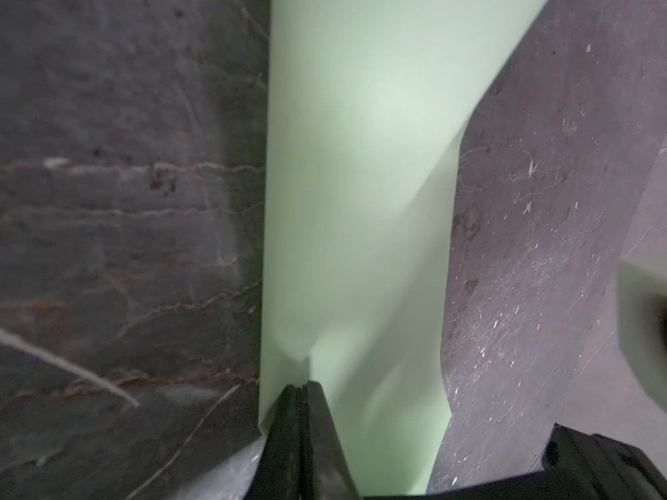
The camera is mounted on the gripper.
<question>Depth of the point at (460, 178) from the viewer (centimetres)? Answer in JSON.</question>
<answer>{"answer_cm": 12.9}</answer>
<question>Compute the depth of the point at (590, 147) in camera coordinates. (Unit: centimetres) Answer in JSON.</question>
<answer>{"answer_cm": 24.7}</answer>
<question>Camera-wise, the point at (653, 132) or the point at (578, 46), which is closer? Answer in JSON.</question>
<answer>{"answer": "point at (578, 46)"}</answer>
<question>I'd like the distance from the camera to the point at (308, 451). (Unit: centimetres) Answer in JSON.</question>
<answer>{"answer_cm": 7.5}</answer>
